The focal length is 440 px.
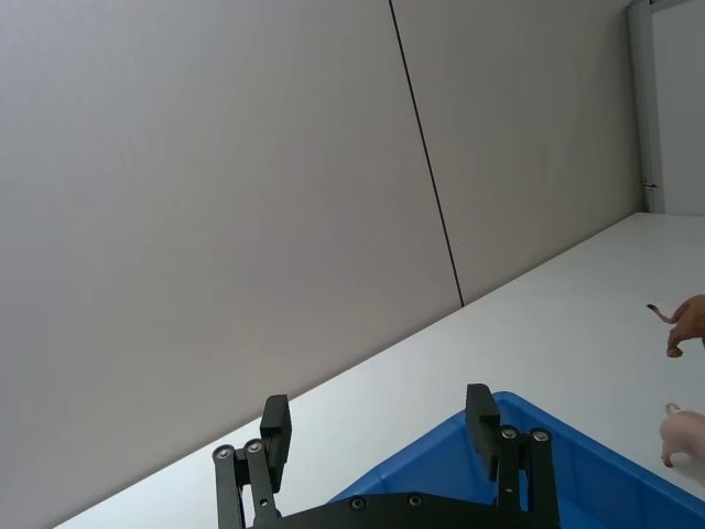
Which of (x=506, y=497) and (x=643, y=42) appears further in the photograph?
(x=643, y=42)

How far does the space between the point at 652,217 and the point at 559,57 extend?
1.087 feet

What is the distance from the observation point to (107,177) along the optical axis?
422 millimetres

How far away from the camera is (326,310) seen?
1.795 ft

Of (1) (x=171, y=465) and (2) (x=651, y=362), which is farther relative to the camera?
(1) (x=171, y=465)

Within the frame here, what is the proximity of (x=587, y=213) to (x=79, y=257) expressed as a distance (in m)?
0.744

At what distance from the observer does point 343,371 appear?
57.4 centimetres

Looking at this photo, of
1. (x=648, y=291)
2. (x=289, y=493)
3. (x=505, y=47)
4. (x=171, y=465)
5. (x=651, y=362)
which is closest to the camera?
(x=289, y=493)

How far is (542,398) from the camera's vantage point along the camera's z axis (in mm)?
430

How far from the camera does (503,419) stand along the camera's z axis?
0.338 metres

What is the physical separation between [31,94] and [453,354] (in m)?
0.521

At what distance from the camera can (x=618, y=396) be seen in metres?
0.404

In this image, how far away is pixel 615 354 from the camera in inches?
18.13

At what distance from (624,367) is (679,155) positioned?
1.459 ft

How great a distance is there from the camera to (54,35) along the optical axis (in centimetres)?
39.5

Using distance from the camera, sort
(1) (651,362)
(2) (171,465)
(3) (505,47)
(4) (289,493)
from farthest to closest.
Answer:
(3) (505,47), (2) (171,465), (1) (651,362), (4) (289,493)

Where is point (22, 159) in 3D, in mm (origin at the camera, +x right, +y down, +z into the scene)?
(-303, -90, 393)

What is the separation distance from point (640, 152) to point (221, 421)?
0.792 meters

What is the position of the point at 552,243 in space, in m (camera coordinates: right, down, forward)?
(0.331, -0.025, 0.723)

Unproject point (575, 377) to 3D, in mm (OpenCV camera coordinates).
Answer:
(228, 123, 444)

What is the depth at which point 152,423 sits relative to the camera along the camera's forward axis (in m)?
0.464

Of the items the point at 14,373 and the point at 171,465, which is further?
the point at 171,465

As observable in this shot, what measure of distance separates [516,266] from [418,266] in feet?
0.637
